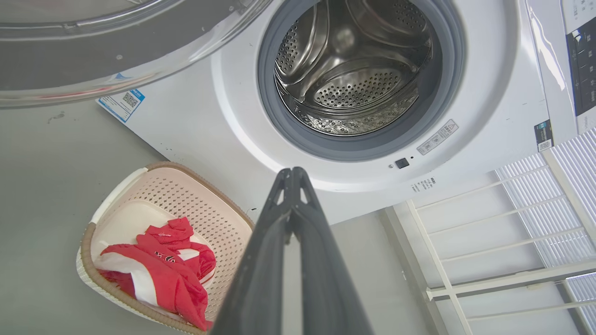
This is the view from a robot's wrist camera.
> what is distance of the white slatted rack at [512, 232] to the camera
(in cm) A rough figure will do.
146
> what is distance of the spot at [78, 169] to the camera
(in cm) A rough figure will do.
44
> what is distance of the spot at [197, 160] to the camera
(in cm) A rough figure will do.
56
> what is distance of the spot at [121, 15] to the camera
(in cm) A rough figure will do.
21
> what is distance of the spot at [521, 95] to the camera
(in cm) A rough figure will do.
35
